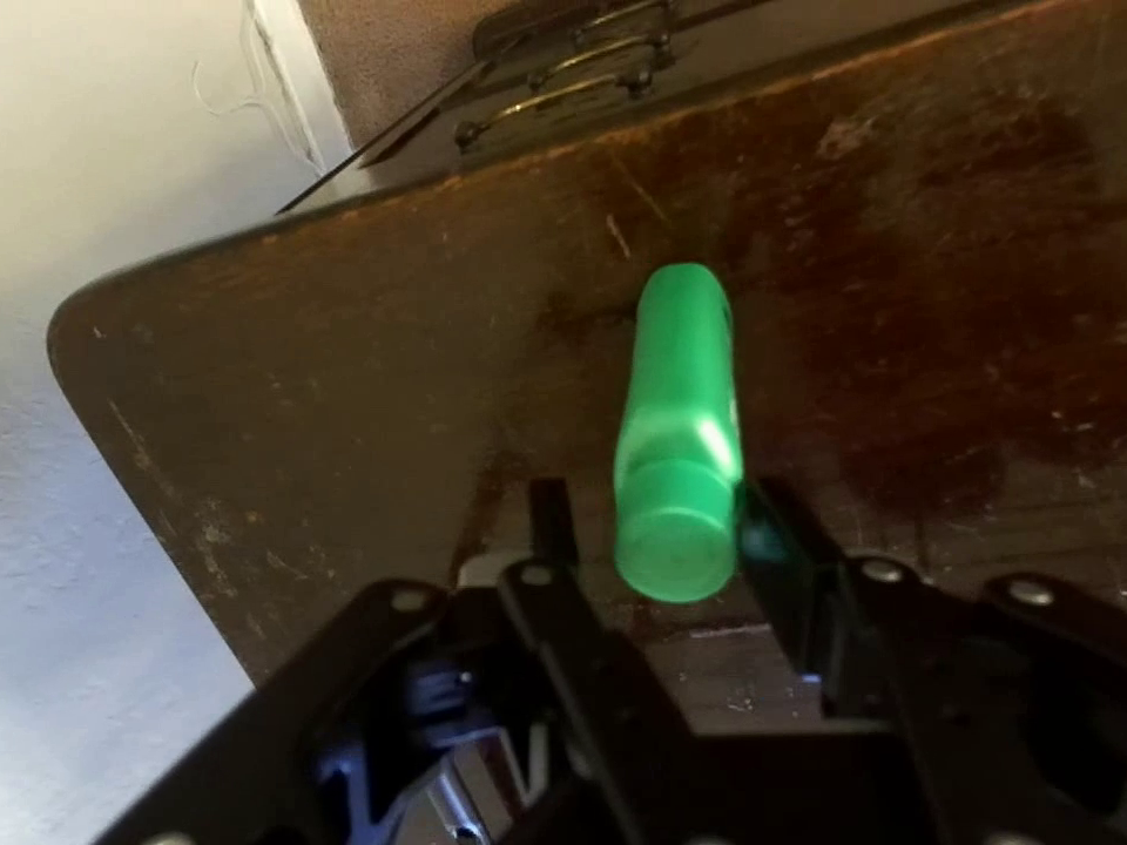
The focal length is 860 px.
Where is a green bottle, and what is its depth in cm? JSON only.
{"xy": [681, 438], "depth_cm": 17.1}
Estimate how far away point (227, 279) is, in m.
0.263
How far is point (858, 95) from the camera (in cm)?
20.5
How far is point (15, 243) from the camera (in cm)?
58.6
